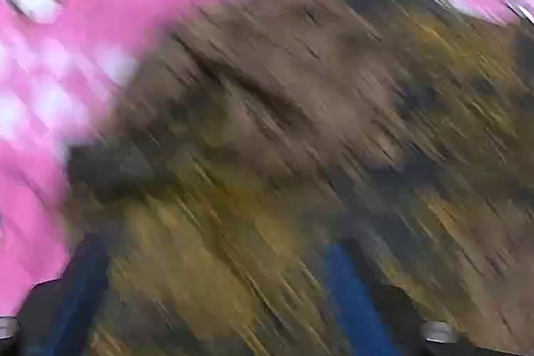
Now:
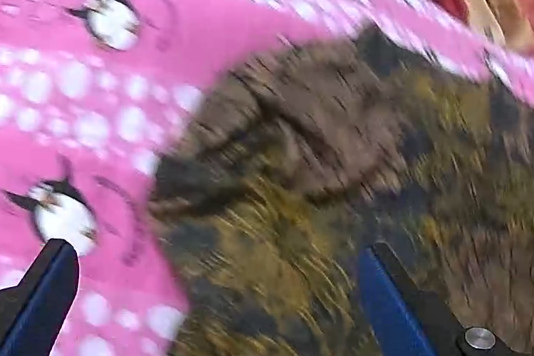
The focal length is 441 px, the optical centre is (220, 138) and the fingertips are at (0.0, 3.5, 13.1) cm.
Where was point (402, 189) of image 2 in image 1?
[401, 159]
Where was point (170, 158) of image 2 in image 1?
[92, 141]
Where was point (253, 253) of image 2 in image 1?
[177, 253]
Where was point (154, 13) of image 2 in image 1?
out of view
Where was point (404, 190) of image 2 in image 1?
[403, 161]
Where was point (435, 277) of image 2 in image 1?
[444, 273]
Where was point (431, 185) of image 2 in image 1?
[441, 152]
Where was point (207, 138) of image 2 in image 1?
[135, 115]
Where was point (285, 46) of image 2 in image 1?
out of view
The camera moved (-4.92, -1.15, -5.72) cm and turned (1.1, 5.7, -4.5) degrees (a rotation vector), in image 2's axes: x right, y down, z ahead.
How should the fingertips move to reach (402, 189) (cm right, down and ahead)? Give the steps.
In image 1: (401, 159)
Lens distortion: too large to triangulate
Depth by eye: about 25.2 cm
Right of the camera: about 11.2 cm
Down from the camera: about 3.1 cm
From the fingertips = (right, down, depth) - fingertips = (11.2, 3.1, 25.2) - (0.0, 3.5, 13.1) = (11.2, -0.4, 12.1) cm
Between the fingers? no
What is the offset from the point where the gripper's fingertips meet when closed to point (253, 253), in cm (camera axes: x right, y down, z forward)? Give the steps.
In image 1: (177, 253)
Lens distortion: small
Without the rotation = (177, 253) rotated by (-1.1, -5.7, 4.5) degrees = (122, 258)
Shift in x = 122 - 253 = -131 px
Pixels from centre = 122 - 220 = -98 px
Depth = (focal length * move right - pixels from centre * move ahead) / shift = (441 * (-4.92) - (-98) * (-5.72)) / (-131) = (-2169.72 - 560.56) / (-131) = -2730.28 / (-131) = 20.8 cm
Right of the camera: about 1.6 cm
Down from the camera: about 5.6 cm
From the fingertips = (right, down, depth) - fingertips = (1.6, 5.6, 20.8) - (0.0, 3.5, 13.1) = (1.6, 2.1, 7.7) cm
Between the fingers? no
